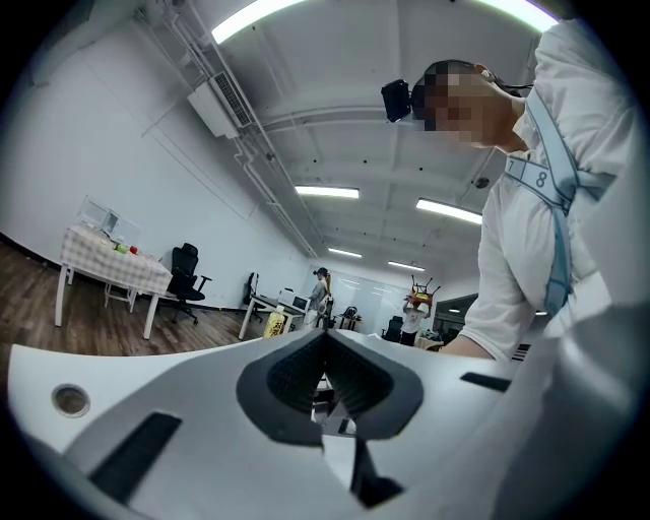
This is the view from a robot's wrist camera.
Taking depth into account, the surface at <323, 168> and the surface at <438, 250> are 480 cm apart.
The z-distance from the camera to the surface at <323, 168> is 317 cm.
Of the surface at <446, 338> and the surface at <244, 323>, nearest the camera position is the surface at <244, 323>.
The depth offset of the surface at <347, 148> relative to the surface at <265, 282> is -203 cm.
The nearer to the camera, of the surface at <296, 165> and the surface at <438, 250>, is the surface at <296, 165>.
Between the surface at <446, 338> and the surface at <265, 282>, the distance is 516 cm.
